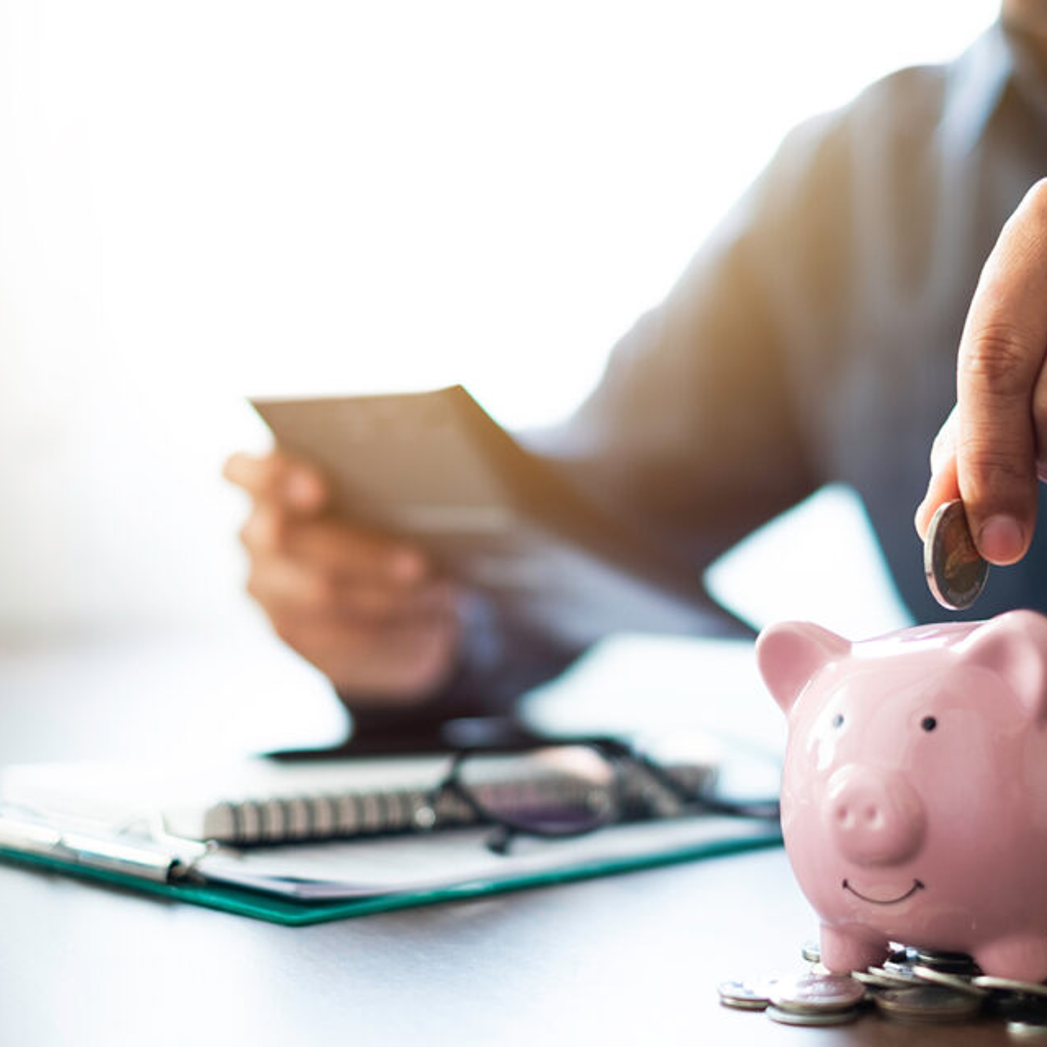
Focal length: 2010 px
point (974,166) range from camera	39.2 inches
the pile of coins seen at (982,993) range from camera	19.5 inches
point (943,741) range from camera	19.4 inches
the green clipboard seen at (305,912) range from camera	22.8 inches
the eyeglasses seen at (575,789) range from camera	28.4 inches
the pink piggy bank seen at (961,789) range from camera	19.3 inches
